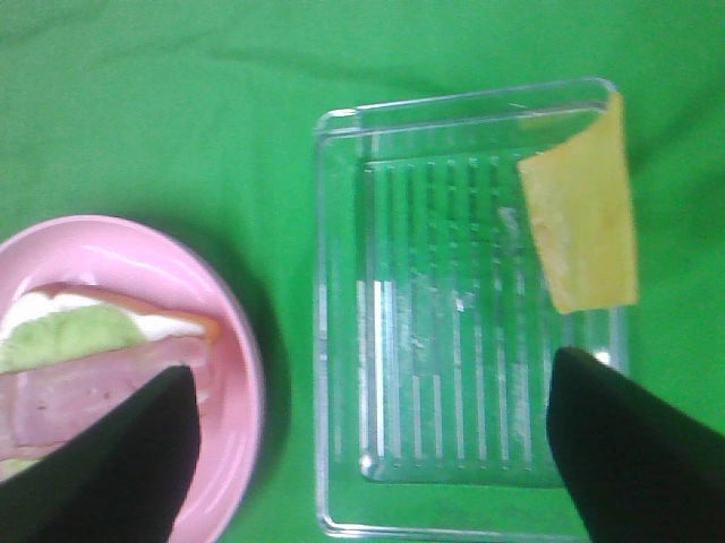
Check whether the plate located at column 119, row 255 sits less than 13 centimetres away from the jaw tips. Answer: No.
